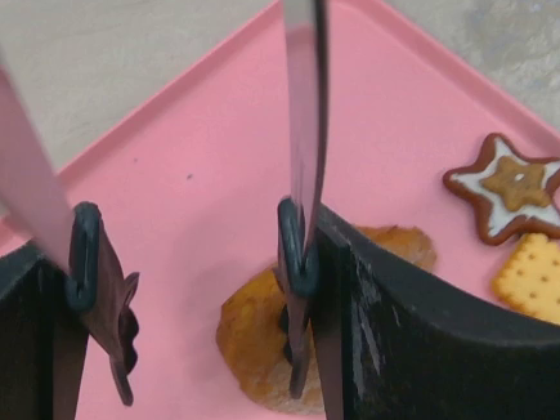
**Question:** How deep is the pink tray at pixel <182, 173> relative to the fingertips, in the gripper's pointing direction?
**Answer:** around 8.5 centimeters

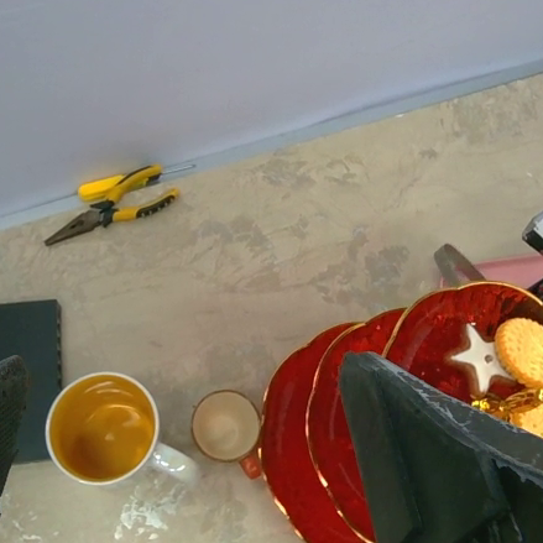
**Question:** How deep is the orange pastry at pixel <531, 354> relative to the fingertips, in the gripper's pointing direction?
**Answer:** around 10.5 centimeters

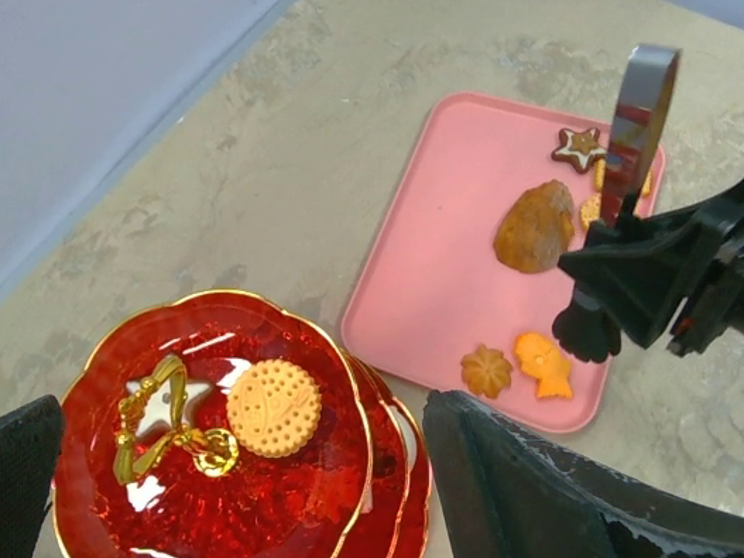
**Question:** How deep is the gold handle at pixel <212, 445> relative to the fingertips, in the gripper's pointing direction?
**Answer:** around 6.6 centimeters

